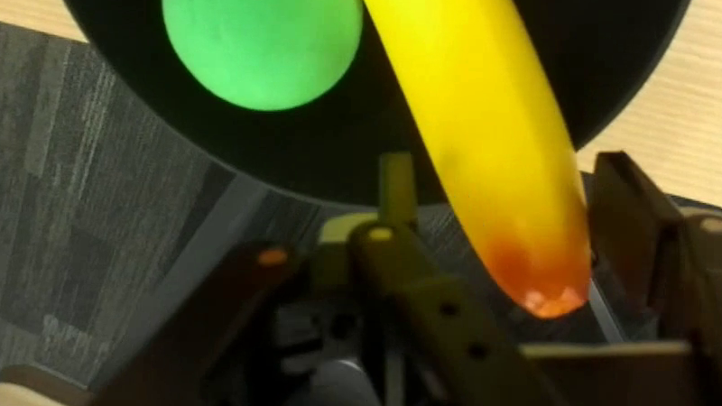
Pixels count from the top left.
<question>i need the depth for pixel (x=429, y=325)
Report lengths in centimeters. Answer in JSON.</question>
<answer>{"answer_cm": 9.4}</answer>
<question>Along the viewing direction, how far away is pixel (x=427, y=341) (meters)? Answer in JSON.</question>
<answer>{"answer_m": 0.091}</answer>
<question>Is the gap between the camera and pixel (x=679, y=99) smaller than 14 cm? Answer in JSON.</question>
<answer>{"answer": false}</answer>
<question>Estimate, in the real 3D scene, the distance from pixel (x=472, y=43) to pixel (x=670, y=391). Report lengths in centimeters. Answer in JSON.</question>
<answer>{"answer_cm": 9.4}</answer>
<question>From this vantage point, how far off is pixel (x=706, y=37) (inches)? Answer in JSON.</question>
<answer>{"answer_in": 8.3}</answer>
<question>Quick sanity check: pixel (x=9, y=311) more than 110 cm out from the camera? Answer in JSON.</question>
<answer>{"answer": true}</answer>
